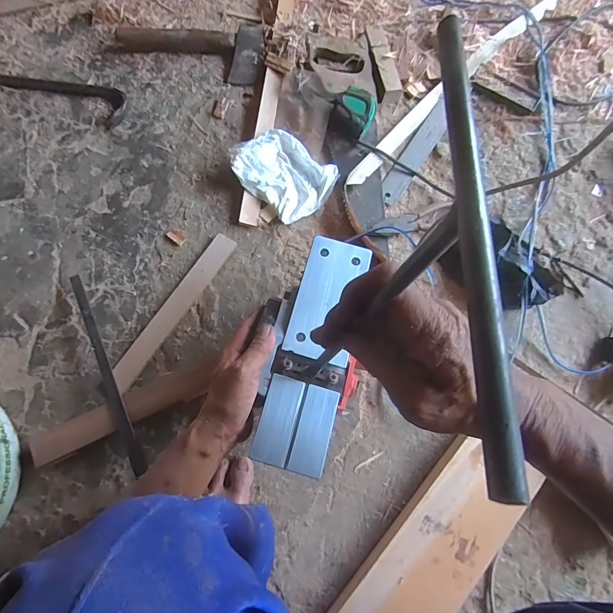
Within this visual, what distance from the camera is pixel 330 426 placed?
377 mm

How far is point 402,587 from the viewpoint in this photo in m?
0.460

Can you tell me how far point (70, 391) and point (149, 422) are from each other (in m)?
0.133

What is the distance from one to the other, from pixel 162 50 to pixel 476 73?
0.590 m

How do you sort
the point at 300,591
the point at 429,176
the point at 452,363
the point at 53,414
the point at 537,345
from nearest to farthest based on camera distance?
the point at 452,363 → the point at 300,591 → the point at 53,414 → the point at 537,345 → the point at 429,176

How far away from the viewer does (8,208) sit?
596mm

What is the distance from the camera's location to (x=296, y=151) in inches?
25.50

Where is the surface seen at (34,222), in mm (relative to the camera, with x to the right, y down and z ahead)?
(-462, -141, 593)

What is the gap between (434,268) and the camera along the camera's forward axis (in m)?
0.632

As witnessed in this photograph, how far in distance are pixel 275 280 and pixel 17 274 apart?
1.380 feet

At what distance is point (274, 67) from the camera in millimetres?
691

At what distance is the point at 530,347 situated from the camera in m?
0.607

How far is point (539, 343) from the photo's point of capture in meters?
0.607

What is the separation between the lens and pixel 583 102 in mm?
754

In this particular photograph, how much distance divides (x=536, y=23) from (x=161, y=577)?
1.041 m

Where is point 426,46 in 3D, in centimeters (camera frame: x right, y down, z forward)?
(21.6, -47.9, 73.2)

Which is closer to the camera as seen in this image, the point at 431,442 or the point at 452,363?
the point at 452,363

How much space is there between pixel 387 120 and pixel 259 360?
0.550 meters

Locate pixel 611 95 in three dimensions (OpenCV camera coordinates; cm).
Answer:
(56.2, -39.0, 75.9)

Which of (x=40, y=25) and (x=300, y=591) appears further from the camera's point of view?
(x=40, y=25)

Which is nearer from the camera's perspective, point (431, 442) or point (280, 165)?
point (431, 442)

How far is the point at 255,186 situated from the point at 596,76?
0.688 meters

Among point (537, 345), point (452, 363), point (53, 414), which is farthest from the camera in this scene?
point (537, 345)
